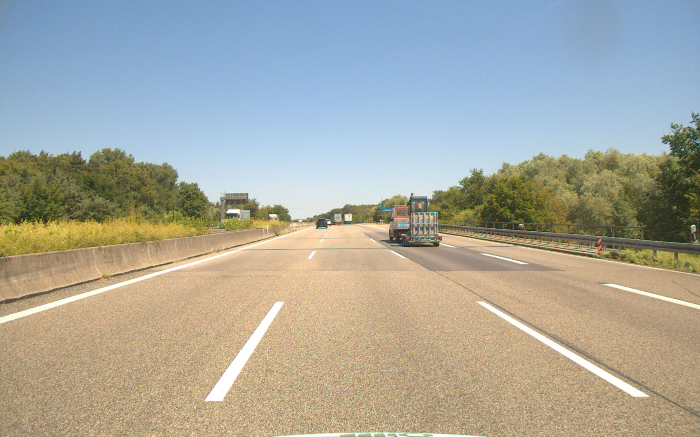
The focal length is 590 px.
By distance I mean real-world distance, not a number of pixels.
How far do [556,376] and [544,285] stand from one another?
8085 mm

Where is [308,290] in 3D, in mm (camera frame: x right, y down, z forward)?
(-1007, 1562, 12709)

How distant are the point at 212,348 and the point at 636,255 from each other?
748 inches

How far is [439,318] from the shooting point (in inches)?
363

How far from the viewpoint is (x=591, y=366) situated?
620 cm

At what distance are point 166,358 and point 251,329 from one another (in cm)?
186

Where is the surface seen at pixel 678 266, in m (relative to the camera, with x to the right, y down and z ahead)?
(10.10, 1.52, 18.44)

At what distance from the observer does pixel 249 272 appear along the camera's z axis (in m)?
17.2

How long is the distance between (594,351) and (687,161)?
2460 centimetres

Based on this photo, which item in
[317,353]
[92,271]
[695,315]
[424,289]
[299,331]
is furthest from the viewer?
[92,271]

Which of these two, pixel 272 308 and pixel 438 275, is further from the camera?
pixel 438 275

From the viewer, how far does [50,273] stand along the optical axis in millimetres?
12428

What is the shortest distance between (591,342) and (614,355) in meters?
0.78

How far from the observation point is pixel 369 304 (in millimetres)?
10576

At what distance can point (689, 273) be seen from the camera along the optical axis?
54.8 ft

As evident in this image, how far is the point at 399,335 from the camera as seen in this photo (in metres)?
7.83

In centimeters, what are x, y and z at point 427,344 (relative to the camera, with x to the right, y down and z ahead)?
(90, 154, 733)

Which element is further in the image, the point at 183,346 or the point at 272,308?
the point at 272,308

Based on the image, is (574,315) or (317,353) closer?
(317,353)

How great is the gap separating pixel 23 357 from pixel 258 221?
4999 cm

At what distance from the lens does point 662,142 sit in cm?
2826

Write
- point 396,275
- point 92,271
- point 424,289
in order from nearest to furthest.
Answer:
point 424,289 < point 92,271 < point 396,275

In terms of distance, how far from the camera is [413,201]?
108ft
